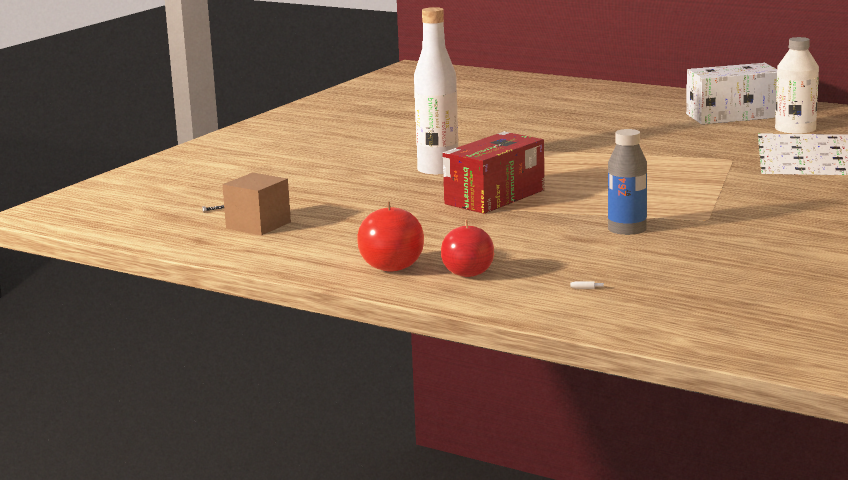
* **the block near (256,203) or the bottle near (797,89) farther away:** The bottle
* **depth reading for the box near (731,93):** 242 cm
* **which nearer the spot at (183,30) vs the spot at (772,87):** The spot at (772,87)
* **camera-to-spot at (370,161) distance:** 230 cm
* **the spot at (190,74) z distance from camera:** 471 cm
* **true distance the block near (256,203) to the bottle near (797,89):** 86 cm
